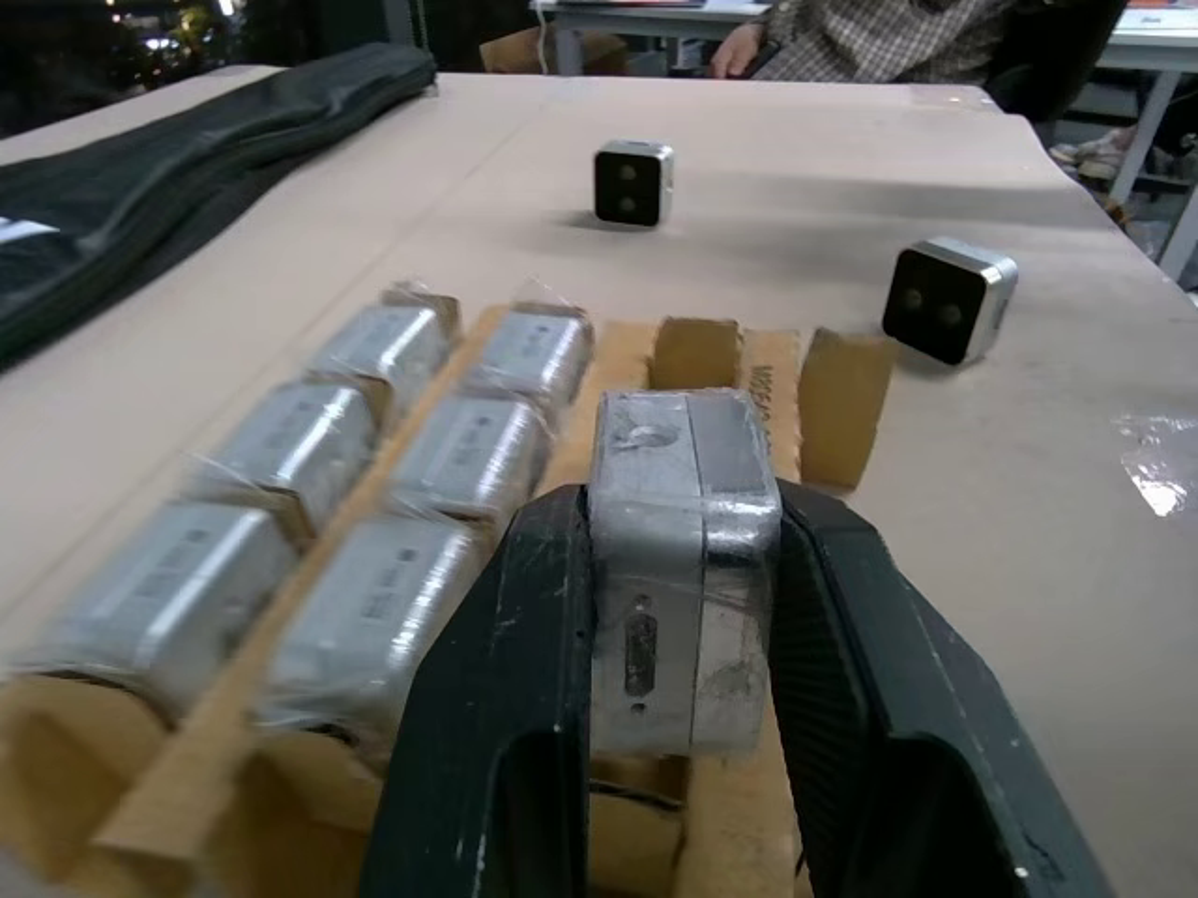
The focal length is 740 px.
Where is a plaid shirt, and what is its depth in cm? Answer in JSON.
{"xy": [867, 42], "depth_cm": 100.6}
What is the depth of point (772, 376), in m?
0.206
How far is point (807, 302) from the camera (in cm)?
32.8
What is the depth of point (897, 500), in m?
0.221
